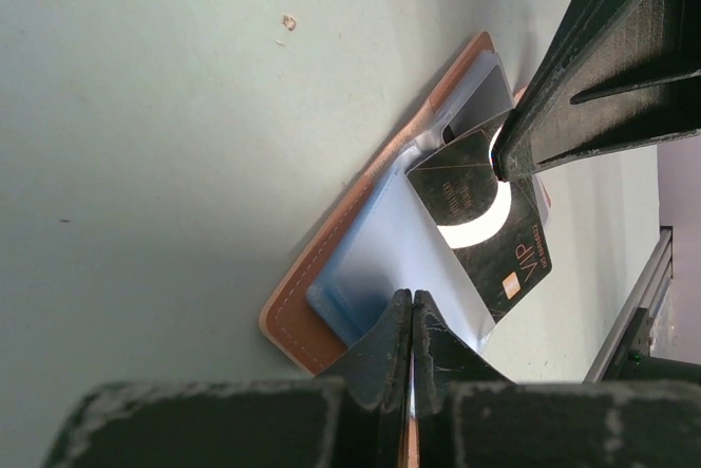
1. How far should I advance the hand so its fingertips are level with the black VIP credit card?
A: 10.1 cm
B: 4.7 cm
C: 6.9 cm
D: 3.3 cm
B
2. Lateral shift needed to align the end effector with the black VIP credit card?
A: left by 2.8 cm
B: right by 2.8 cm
B
